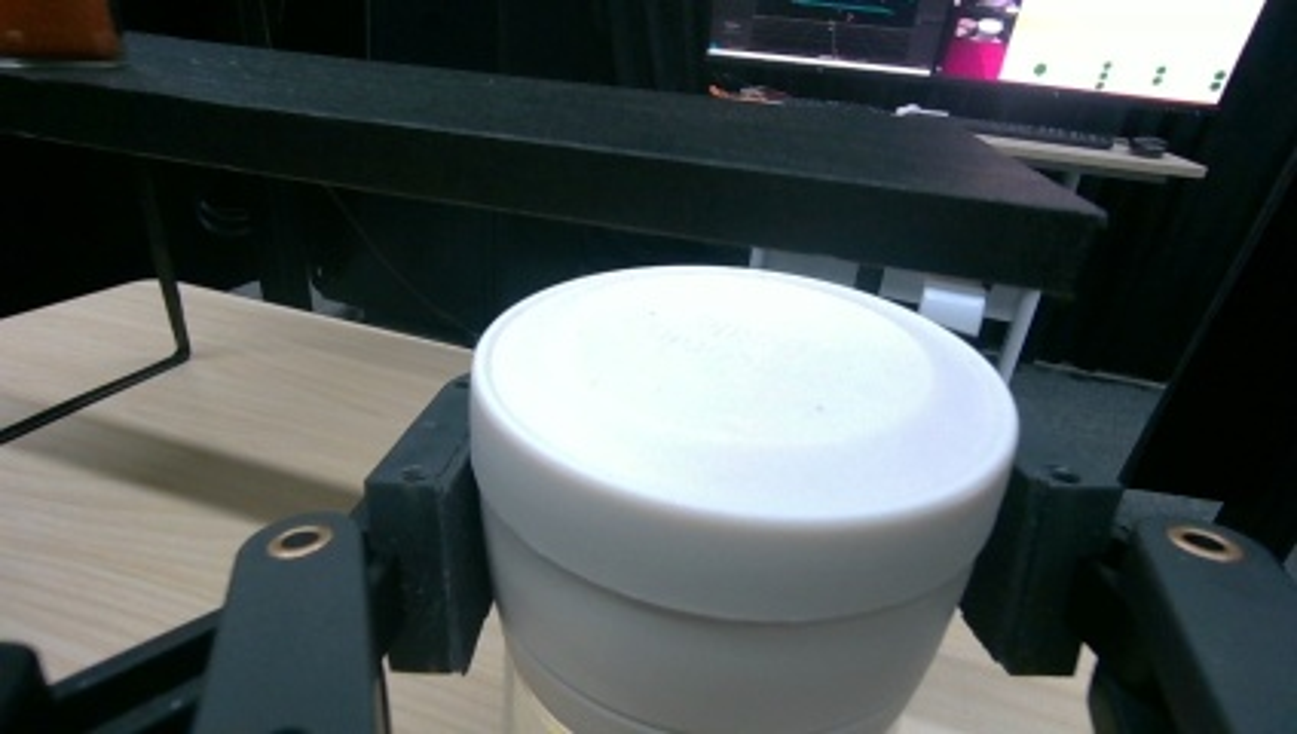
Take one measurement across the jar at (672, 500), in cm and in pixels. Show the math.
True span ≈ 5.1 cm
Edges: (481, 500), (1001, 500)
Apparent span = 1001 − 481 = 520 px
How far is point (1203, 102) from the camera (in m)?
1.341
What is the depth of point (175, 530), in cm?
31.1
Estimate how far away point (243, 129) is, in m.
0.151
